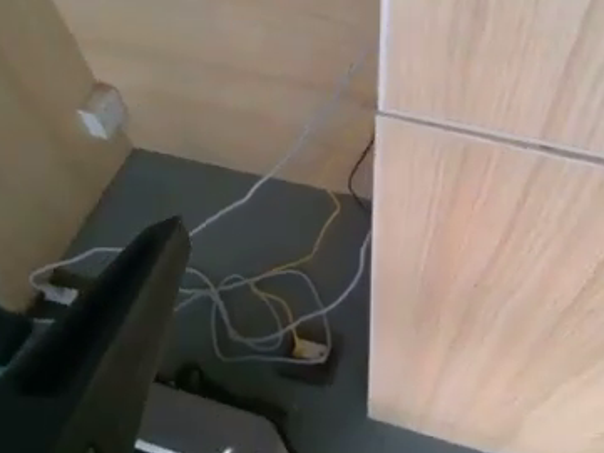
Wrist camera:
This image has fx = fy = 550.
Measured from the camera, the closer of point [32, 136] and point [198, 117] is point [32, 136].
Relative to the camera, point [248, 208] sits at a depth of 48 inches.
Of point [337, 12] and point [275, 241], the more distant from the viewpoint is point [275, 241].
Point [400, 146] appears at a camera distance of 14 inches.
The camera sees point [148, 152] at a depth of 52 inches.
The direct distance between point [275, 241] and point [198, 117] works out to 14 inches.
